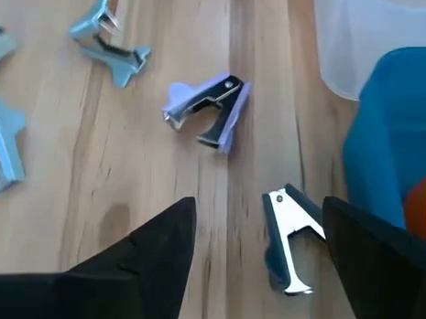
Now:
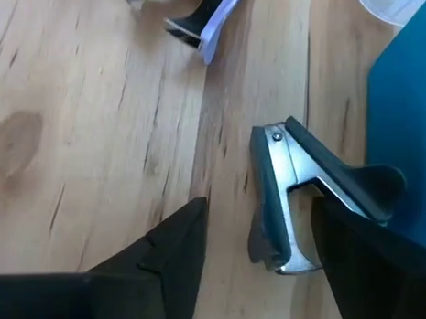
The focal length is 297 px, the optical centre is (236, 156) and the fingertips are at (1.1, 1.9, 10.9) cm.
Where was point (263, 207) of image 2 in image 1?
[269, 247]
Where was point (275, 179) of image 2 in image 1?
[278, 228]
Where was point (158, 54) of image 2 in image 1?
[194, 150]
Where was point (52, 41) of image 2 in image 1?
[130, 155]
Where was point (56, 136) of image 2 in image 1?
[138, 216]
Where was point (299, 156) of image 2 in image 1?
[296, 211]
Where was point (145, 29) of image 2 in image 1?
[184, 136]
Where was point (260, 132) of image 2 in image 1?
[267, 197]
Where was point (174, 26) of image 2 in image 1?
[201, 139]
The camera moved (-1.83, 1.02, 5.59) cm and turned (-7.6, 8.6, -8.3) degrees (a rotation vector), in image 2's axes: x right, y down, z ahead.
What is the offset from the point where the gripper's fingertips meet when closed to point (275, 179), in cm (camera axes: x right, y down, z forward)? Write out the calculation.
In image 1: (278, 228)
Lens distortion: small
Without the rotation = (278, 228) rotated by (7.6, -8.6, 8.3) degrees = (225, 189)
Shift in x = 225 - 275 = -50 px
Pixels from centre = 225 - 236 = -11 px
Depth = (focal length * move right - pixels from centre * move ahead) / shift = (297 * (-1.83) - (-11) * 5.59) / (-50) = (-543.51 - (-61.49)) / (-50) = -482.02 / (-50) = 9.6 cm
Right of the camera = (x - centre x) * depth / focal length = (275 - 236) * 9.6 / 297 = 1.3 cm
Down from the camera = (y - centre y) * depth / focal length = (179 - 156) * 9.6 / 297 = 0.7 cm
From the fingertips = (right, down, depth) - fingertips = (1.3, 0.7, 9.6) - (1.1, 1.9, 10.9) = (0.2, -1.2, -1.3) cm
If I closed now, would that point be between the fingertips? maybe
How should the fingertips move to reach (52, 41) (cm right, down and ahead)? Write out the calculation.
In image 1: (130, 155)
Lens distortion: small
Without the rotation = (130, 155) rotated by (7.6, -8.6, 8.3) degrees = (79, 94)
Shift in y = 94 - 41 = 53 px
Pixels from centre = 94 - 156 = -62 px
Depth = (focal length * move down - pixels from centre * move ahead) / shift = (297 * 1.02 - (-62) * 5.59) / 53 = (302.94 - (-346.58)) / 53 = 649.52 / 53 = 12.3 cm
Right of the camera = (x - centre x) * depth / focal length = (52 - 236) * 12.3 / 297 = -7.6 cm
Down from the camera = (y - centre y) * depth / focal length = (41 - 156) * 12.3 / 297 = -4.8 cm
From the fingertips = (right, down, depth) - fingertips = (-7.6, -4.8, 12.3) - (1.1, 1.9, 10.9) = (-8.7, -6.7, 1.4) cm
If I closed now, would that point be between the fingertips? no
